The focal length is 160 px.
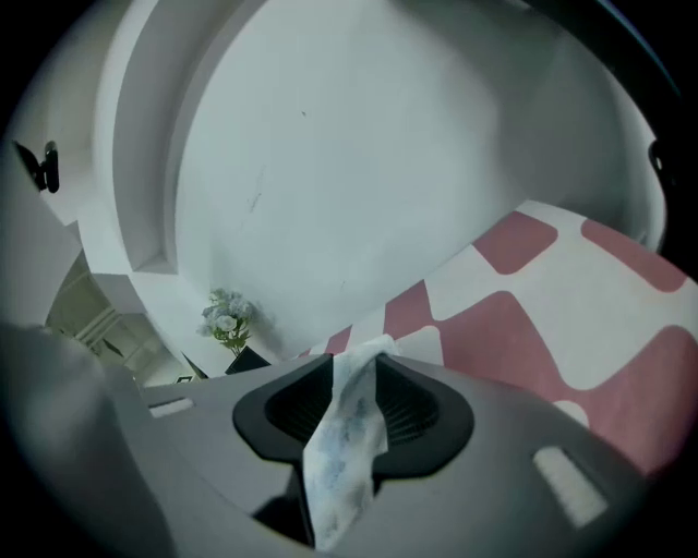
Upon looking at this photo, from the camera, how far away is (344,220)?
249mm

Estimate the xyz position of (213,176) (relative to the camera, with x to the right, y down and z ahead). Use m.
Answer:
(-0.298, -0.216, 0.265)

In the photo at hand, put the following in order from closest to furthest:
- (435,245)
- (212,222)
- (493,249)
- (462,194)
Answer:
(493,249) < (462,194) < (435,245) < (212,222)

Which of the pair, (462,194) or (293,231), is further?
(293,231)

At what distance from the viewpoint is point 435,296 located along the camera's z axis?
0.160m

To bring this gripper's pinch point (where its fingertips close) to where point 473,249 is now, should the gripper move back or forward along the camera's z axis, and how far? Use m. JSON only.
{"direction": "forward", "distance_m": 0.050}

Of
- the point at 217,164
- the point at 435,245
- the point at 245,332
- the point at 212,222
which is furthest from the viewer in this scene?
the point at 245,332

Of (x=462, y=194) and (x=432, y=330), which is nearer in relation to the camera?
(x=432, y=330)

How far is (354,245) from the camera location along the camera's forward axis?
0.264 metres

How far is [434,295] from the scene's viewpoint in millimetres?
163

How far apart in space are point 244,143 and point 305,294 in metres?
0.324

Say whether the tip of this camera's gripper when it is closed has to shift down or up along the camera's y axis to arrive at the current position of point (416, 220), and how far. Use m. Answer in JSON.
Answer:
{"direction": "up", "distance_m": 0.131}

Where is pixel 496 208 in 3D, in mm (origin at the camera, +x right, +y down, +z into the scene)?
(206, -93, 175)

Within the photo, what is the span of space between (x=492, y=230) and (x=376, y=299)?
21.2cm

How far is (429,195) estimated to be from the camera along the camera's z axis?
0.651 ft

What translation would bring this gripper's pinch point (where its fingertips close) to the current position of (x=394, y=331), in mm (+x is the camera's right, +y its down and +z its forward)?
(57, 11, 68)

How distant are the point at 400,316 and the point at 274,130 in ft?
1.105

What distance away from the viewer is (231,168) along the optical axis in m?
0.248

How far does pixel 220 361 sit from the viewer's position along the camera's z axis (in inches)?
19.80

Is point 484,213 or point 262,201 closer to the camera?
point 484,213

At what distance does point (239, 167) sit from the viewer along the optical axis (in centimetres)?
24.4

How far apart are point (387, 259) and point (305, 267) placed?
0.156 meters

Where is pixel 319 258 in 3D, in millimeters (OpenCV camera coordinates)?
(-56, -29, 295)

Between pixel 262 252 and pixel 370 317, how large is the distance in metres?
0.260

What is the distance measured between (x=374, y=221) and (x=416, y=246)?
0.240 ft

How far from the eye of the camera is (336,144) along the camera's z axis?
0.641ft

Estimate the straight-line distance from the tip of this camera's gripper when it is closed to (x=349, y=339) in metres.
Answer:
0.146
